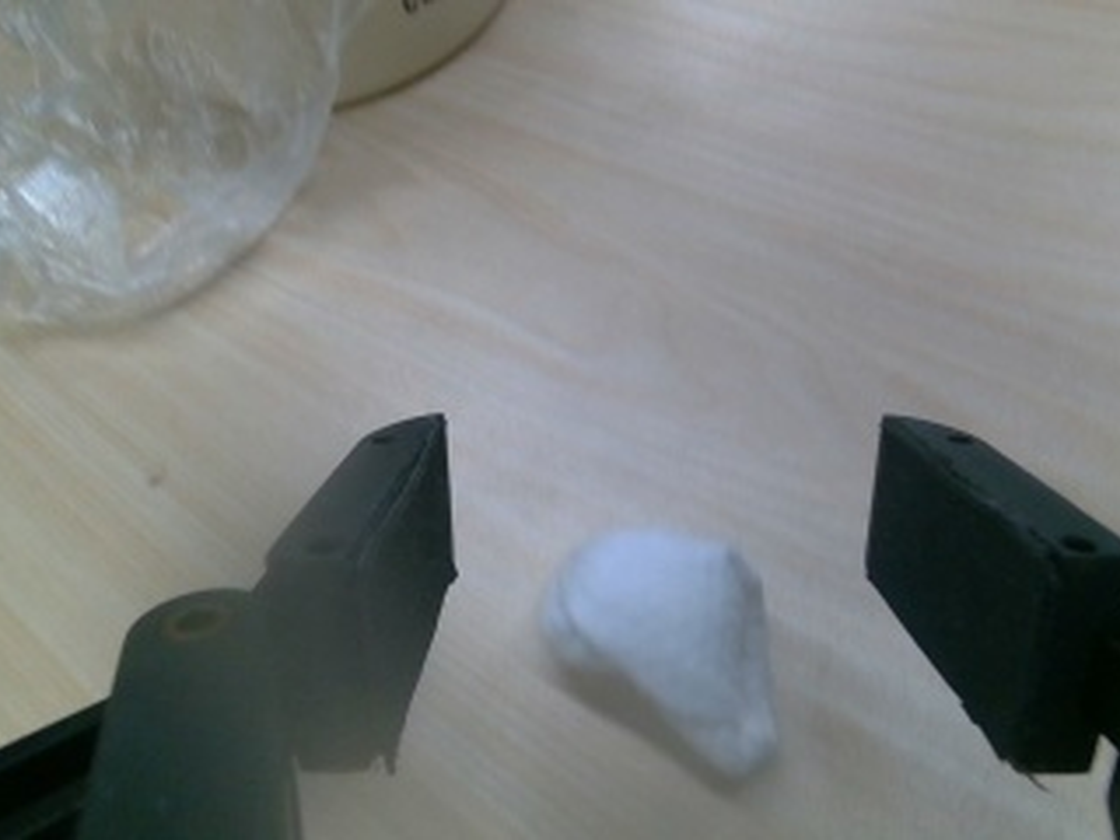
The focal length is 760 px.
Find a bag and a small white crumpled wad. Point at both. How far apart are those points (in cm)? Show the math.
Bag: at (141, 148), depth ≈ 24.0 cm
Small white crumpled wad: at (673, 635), depth ≈ 12.6 cm
Gap across the image ≈ 19.9 cm
Depth gap = 24.0 - 12.6 = 11.4 cm
Straight-line distance = √(gap across the image² + depth gap²) = √(19.9² + 11.4²) = 22.9 cm
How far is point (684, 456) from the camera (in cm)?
16.7
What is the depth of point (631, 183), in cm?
21.3
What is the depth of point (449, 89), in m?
0.250
